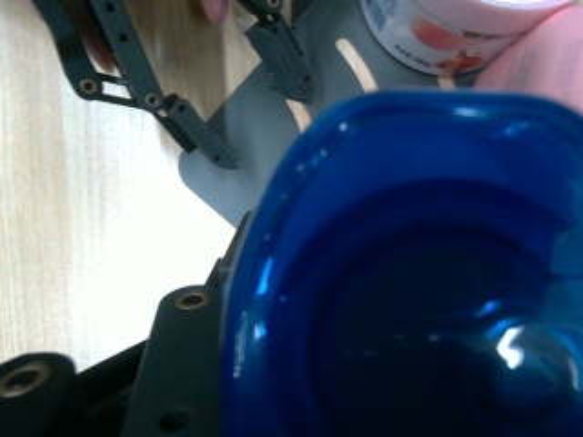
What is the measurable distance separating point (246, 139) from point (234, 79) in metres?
0.033

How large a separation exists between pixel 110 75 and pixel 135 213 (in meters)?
0.076

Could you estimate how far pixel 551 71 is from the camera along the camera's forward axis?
0.423 feet

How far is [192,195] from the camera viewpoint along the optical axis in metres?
0.209

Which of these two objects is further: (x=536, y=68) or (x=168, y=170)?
(x=168, y=170)

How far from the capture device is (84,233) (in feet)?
0.687

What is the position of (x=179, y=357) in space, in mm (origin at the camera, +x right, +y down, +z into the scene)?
(-18, 23, 66)

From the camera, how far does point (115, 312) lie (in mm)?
208

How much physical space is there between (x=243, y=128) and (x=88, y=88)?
77 mm

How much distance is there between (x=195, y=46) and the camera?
0.211 meters

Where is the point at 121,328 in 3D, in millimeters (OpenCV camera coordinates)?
(-87, 57, 208)

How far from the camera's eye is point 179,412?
0.055m

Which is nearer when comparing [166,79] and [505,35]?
[505,35]

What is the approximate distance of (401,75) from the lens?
0.209 meters

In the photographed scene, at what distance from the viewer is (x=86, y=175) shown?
21.0 cm

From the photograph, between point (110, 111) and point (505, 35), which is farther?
point (110, 111)

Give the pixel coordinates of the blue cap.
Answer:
(447, 274)

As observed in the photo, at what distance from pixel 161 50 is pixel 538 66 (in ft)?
0.581
